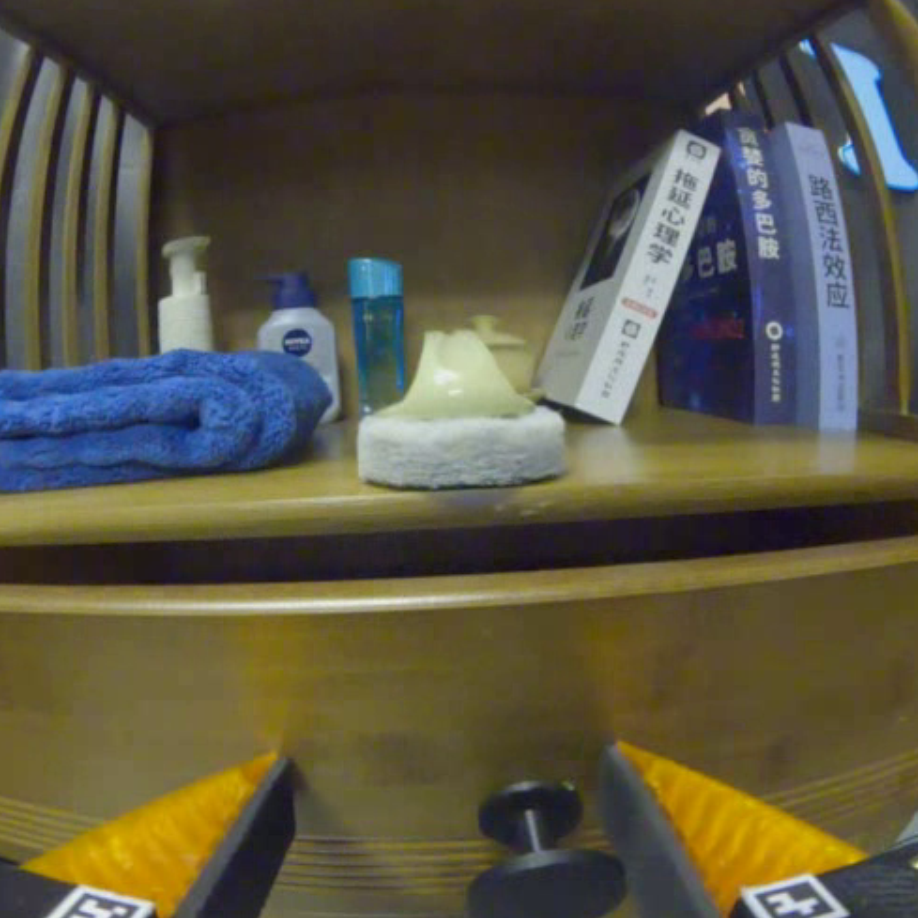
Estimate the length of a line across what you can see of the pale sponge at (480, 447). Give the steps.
True span ≈ 6.9 cm
Opposite edges: (357, 452), (563, 445)
Span in the image = √((563 − 357)² + (452 − 445)²) = 206 px
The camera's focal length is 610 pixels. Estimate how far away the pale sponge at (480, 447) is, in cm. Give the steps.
Depth = focal length × true span ÷ span in the image = 610 × 6.9 ÷ 206 = 20.4 cm
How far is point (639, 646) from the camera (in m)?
0.140
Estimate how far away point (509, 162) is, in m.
0.464
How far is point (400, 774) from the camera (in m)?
0.147
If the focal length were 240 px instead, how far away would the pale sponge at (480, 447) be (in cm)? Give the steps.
Depth = focal length × true span ÷ span in the image = 240 × 6.9 ÷ 206 = 8.0 cm
